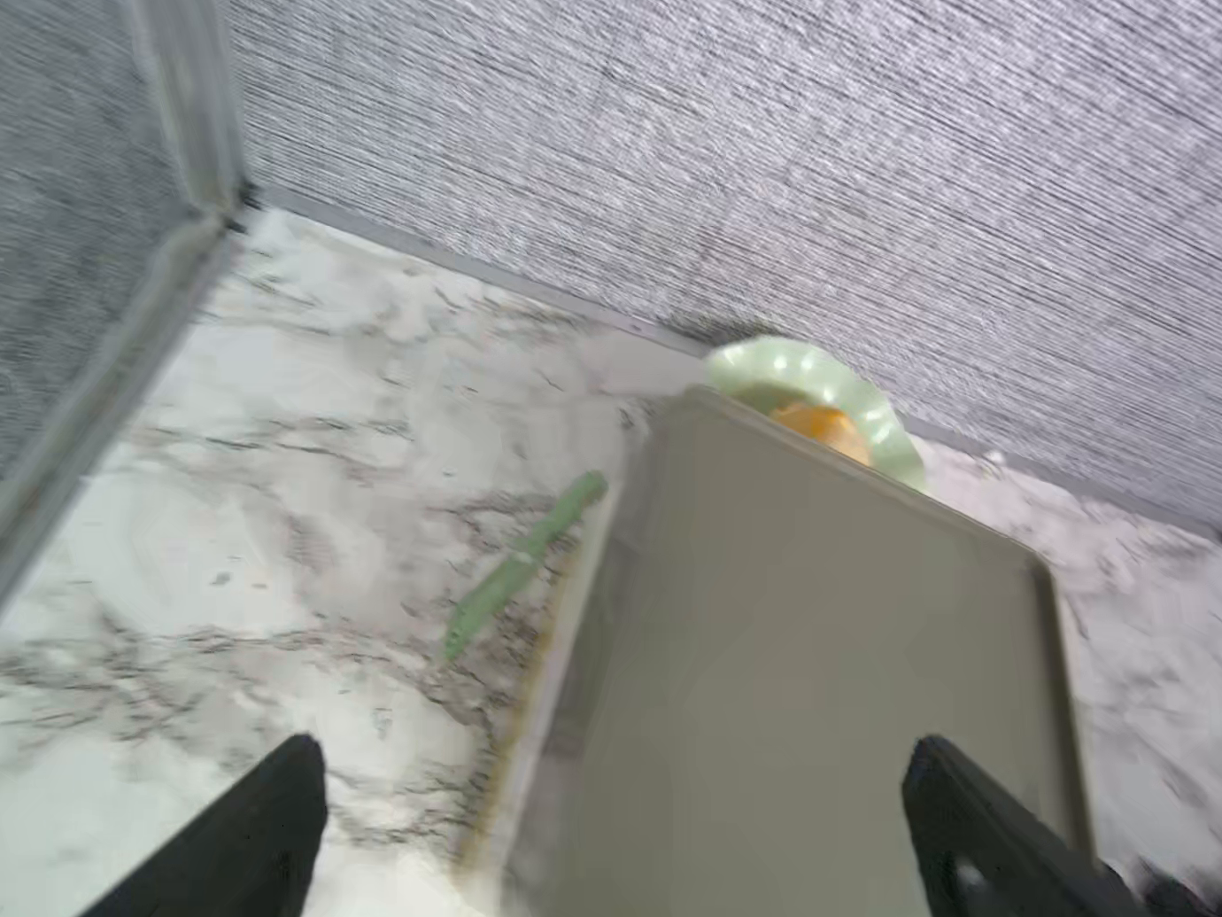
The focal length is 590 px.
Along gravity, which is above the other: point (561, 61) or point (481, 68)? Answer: point (561, 61)
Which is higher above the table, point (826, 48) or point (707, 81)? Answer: point (826, 48)
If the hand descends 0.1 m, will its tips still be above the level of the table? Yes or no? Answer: Yes.
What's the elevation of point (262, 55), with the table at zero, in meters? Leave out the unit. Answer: 0.095
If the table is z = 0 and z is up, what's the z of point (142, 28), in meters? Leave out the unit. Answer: 0.116
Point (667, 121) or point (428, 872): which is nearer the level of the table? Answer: point (428, 872)
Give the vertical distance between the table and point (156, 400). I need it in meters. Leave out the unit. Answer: 0.000
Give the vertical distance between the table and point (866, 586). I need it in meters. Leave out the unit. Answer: 0.206
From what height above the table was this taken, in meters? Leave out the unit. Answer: 0.405
